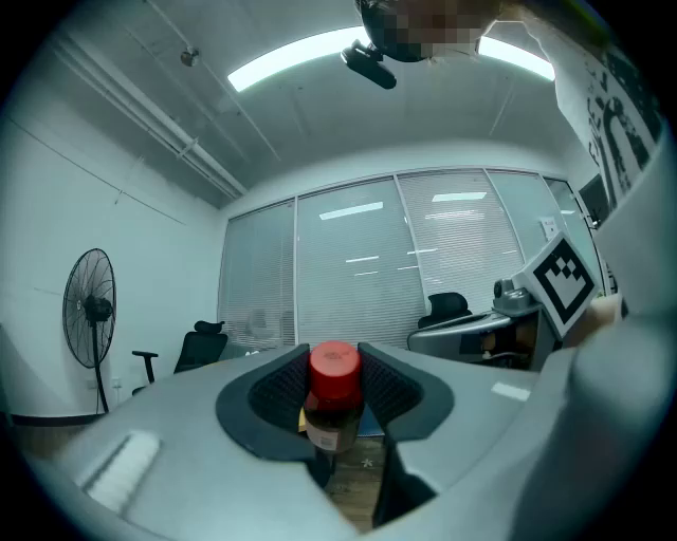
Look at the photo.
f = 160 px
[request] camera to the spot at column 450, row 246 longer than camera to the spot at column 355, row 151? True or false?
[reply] False
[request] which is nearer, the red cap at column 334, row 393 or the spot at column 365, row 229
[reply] The red cap at column 334, row 393
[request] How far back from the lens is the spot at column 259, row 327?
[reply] 1.48 meters
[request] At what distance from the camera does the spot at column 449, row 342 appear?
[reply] 0.12 meters
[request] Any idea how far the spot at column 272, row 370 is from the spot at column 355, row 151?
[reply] 2.28 meters
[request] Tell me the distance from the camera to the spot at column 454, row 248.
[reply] 1.22 meters
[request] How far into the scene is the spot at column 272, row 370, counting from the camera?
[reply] 0.07 meters
